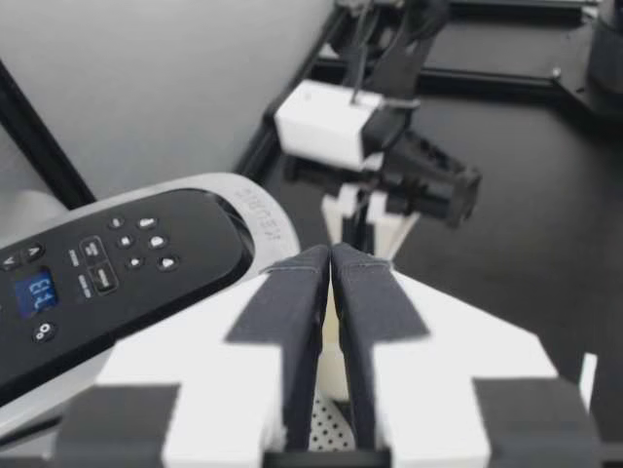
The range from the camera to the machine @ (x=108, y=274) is 28.0 cm.
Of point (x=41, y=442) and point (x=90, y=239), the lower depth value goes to point (x=41, y=442).
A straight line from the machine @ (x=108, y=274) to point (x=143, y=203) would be 4.8 cm long.
